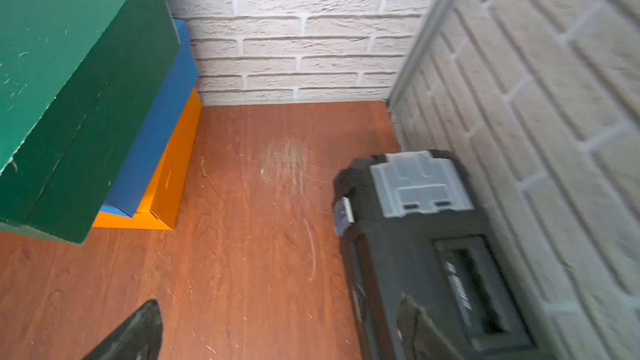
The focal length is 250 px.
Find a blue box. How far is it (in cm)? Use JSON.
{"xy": [128, 186], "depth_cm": 38.2}
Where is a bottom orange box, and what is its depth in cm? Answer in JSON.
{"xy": [158, 210], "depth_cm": 45.6}
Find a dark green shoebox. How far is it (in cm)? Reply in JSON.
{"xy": [60, 54], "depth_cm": 24.6}
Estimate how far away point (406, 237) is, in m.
0.34
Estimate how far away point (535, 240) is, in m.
0.34
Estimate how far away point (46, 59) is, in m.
0.24
